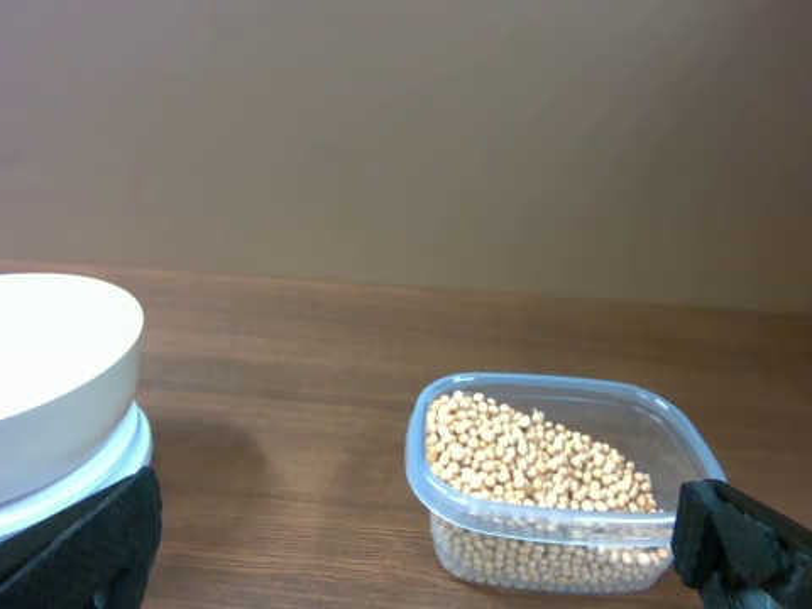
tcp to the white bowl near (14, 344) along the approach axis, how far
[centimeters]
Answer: about 23.4 cm
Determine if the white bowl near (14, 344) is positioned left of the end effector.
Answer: yep
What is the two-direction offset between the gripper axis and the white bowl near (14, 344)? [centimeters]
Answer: left: 26.8 cm, then down: 9.8 cm
